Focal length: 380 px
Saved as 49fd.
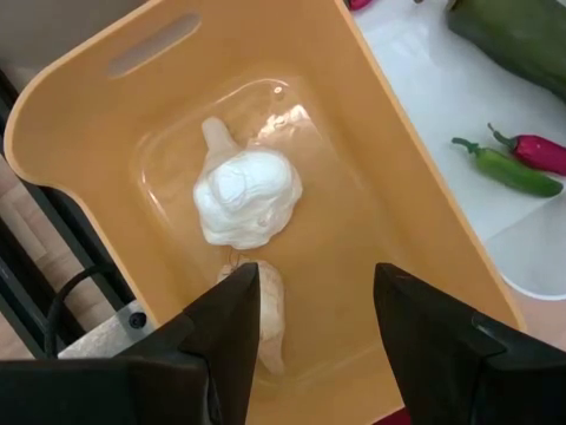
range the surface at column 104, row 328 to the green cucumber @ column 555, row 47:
0.273 meters
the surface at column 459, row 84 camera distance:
0.219 meters
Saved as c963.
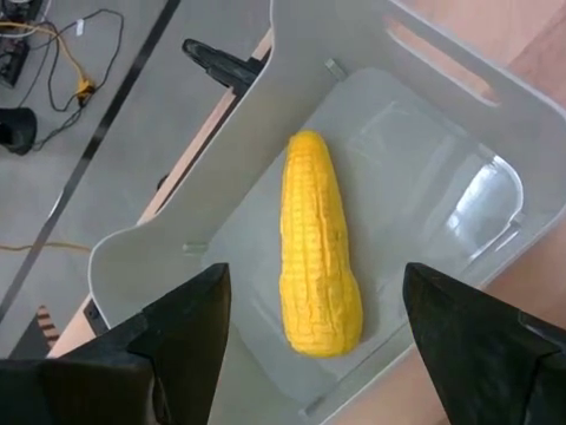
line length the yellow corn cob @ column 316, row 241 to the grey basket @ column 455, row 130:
0.093 meters
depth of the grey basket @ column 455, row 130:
0.198 meters
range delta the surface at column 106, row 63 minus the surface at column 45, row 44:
-0.286 meters
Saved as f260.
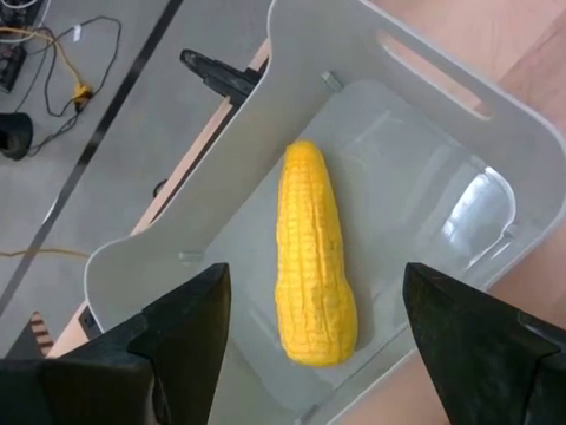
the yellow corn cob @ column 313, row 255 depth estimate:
0.197 meters
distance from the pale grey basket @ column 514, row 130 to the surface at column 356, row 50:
0.092 meters
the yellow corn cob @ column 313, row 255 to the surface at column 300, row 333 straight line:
0.041 meters
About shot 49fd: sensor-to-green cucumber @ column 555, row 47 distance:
0.184 meters
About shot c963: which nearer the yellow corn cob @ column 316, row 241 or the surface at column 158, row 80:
The yellow corn cob @ column 316, row 241
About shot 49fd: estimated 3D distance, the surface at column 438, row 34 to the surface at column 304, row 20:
0.093 meters
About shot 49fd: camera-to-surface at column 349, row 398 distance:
0.196 meters
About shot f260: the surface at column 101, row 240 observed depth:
1.644 meters
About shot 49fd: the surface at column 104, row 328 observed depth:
0.210 meters
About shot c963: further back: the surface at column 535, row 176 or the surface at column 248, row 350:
The surface at column 248, row 350
